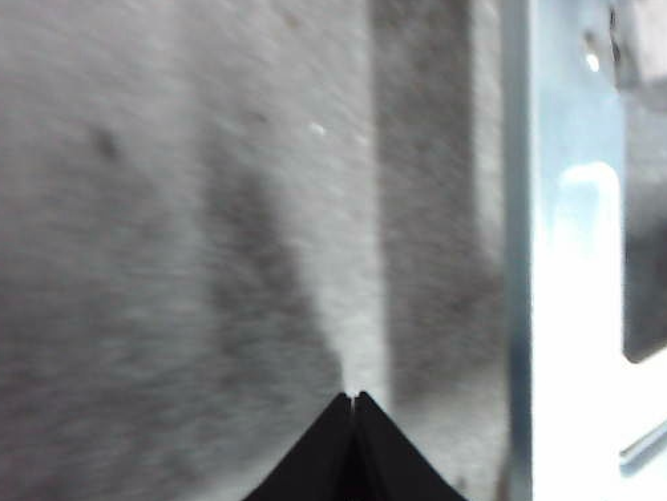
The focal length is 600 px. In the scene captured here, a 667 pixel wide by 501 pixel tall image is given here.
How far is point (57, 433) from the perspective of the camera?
0.320 ft

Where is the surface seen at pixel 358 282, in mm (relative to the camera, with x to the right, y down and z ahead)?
(5, 7, 132)

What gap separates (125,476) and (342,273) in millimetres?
56

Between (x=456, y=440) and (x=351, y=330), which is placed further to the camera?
(x=456, y=440)

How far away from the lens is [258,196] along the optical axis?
0.116 meters

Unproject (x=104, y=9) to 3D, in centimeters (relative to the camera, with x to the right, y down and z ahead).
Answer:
(-3.6, -3.8, 9.7)

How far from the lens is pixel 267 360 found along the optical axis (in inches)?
4.72

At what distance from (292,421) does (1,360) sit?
0.056 meters

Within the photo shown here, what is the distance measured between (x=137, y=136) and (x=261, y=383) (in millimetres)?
52

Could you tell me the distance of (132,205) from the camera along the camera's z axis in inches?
4.01

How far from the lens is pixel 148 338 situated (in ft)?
0.345

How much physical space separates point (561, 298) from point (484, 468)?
3.06 inches

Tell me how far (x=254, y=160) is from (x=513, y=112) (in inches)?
1.87

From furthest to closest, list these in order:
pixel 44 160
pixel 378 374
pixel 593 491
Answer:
pixel 378 374
pixel 593 491
pixel 44 160

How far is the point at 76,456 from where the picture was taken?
0.099 meters

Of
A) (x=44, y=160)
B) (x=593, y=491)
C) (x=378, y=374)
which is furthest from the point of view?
(x=378, y=374)

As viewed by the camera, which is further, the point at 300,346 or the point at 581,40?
the point at 300,346

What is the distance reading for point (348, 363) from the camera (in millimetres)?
133

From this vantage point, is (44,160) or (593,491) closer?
(44,160)

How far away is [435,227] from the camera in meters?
0.145

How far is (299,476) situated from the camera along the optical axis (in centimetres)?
8.8

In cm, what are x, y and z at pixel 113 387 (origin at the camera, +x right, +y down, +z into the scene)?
(-3.7, 2.3, 10.2)
